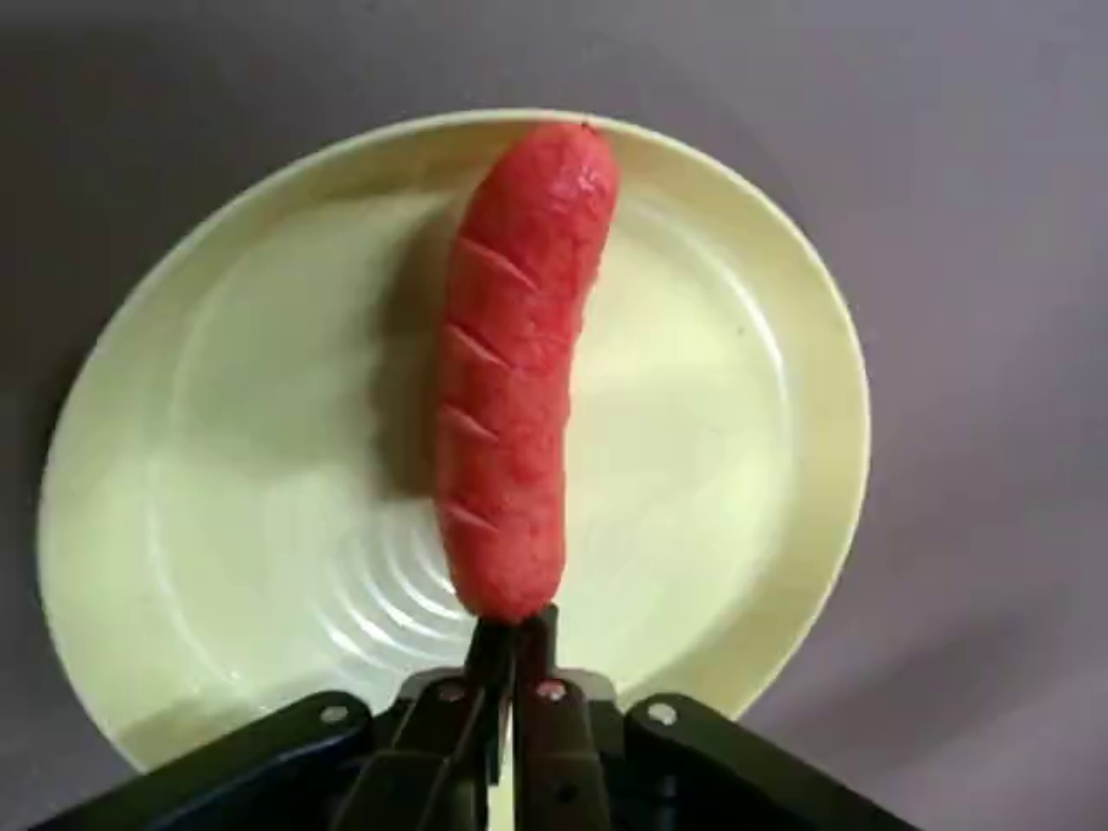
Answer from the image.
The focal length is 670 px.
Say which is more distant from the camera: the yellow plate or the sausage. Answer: yellow plate
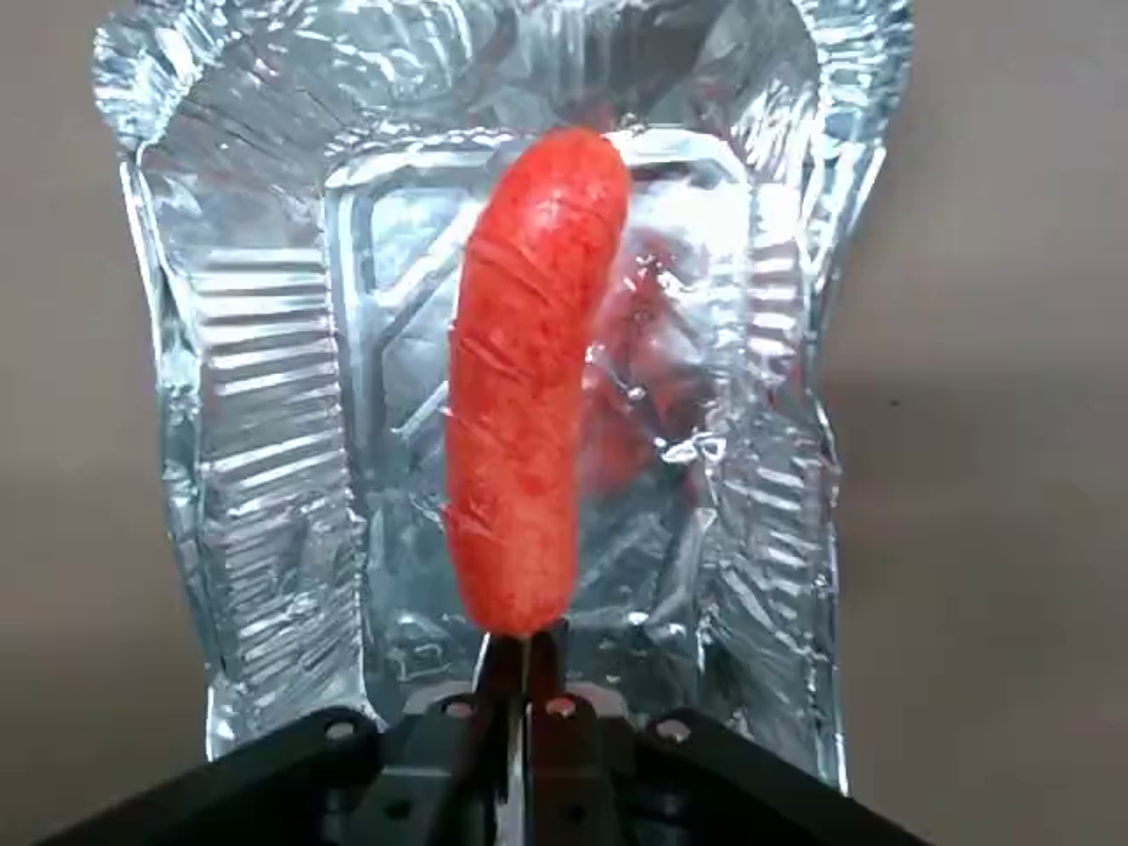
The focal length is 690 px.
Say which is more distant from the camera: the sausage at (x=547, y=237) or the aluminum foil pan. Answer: aluminum foil pan
